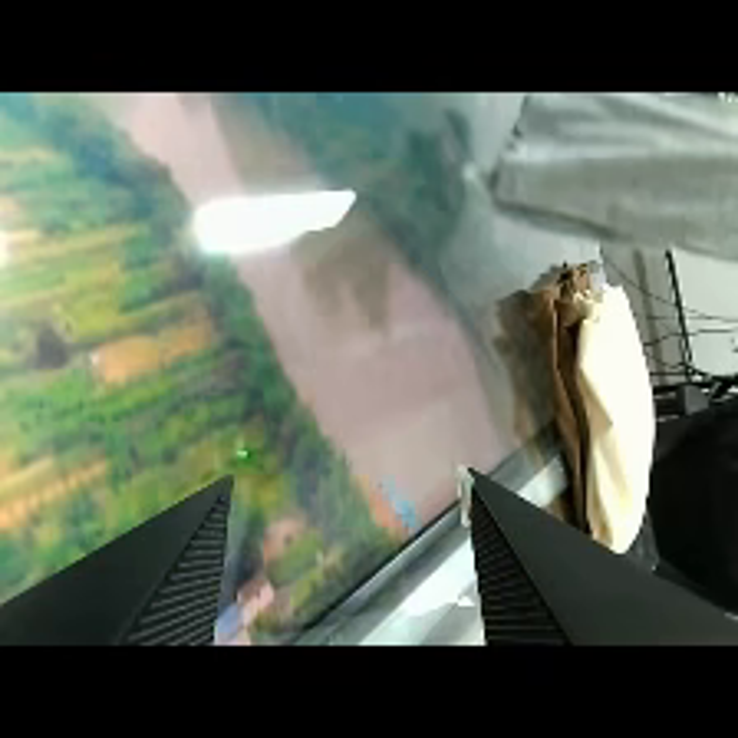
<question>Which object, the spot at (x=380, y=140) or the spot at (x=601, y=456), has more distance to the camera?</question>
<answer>the spot at (x=601, y=456)</answer>
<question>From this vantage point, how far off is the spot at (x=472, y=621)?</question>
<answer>about 73 cm</answer>
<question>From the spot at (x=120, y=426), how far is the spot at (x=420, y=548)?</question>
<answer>about 33 cm</answer>
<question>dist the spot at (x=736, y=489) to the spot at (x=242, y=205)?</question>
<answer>about 123 cm</answer>
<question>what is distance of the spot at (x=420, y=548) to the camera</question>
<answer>about 69 cm</answer>
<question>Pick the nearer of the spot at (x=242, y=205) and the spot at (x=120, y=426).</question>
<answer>the spot at (x=120, y=426)</answer>
